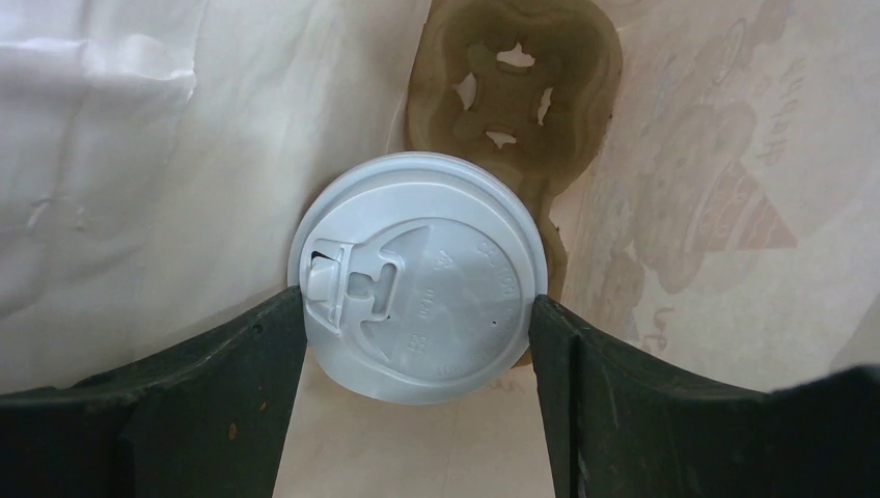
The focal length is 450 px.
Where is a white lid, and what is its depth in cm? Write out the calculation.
Position in the image: (416, 267)
Endpoints: (379, 158), (460, 395)
Size in pixels = √((460 - 379)² + (395 - 158)²) = 250 px
True size ≈ 8.2 cm
Distance = focal length × true size / size in pixels = 450 × 8.2 / 250 = 14.8 cm
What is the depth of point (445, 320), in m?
0.14
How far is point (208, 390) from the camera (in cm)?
8.4
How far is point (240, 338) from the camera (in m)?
0.10
